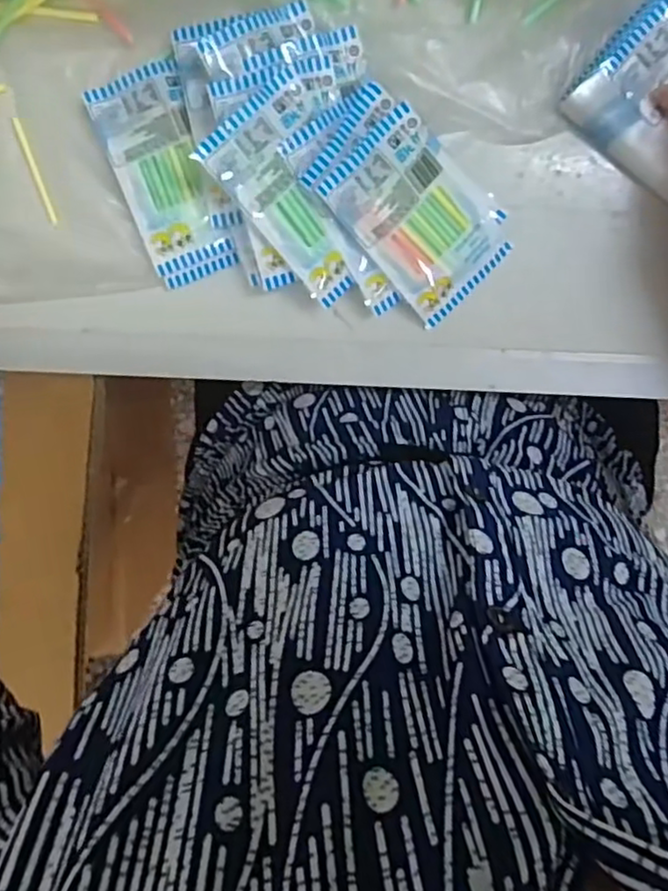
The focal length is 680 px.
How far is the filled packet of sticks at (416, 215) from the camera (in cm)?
35.7
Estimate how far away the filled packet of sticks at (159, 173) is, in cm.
36.9
